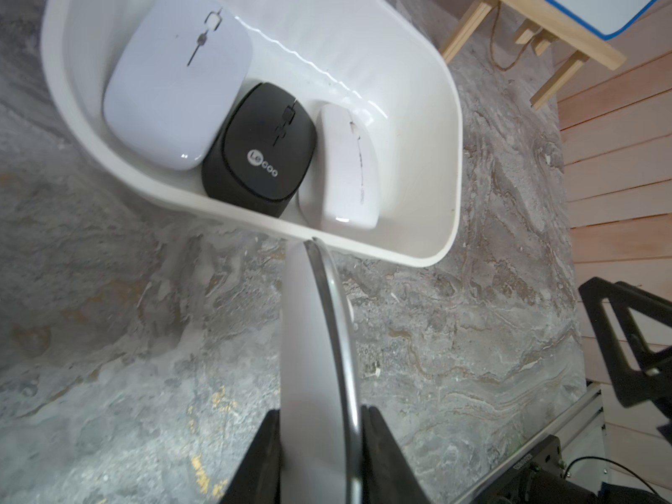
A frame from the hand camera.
> camera to the spot at pixel (131, 69) distance pls
Give it in centimeters. Leave out the unit.
14.2
> If you stretched a string from the spot at pixel (57, 427) straight to the spot at pixel (636, 109), how long would it be in centimeters? Leave out the unit.
82.8
> Find the distance between the spot at pixel (636, 109) and the camera. Give it in centimeters. Leave out the unit.
52.4
